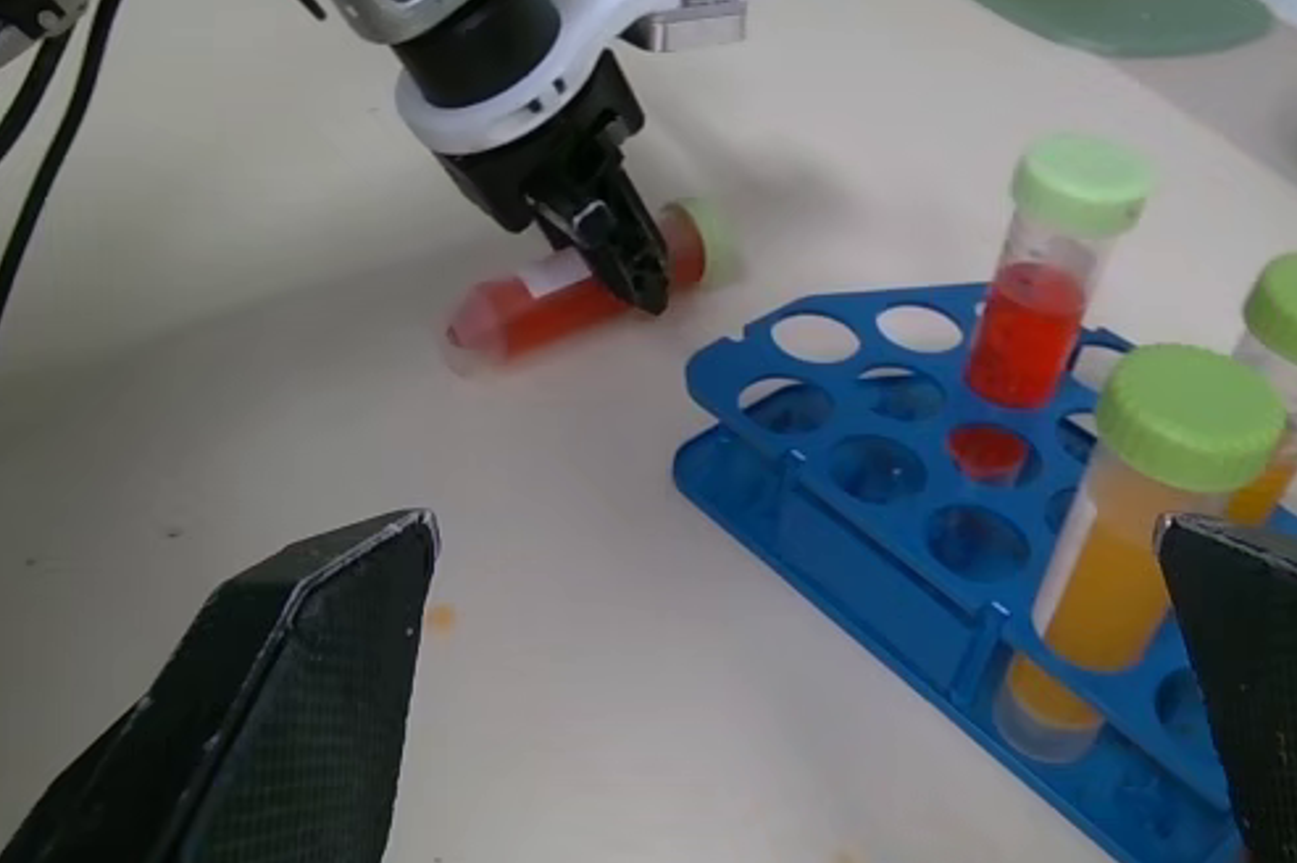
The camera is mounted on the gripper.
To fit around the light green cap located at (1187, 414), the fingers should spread 3.5 centimeters.
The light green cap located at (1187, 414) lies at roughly 21.0 centimeters from the camera.
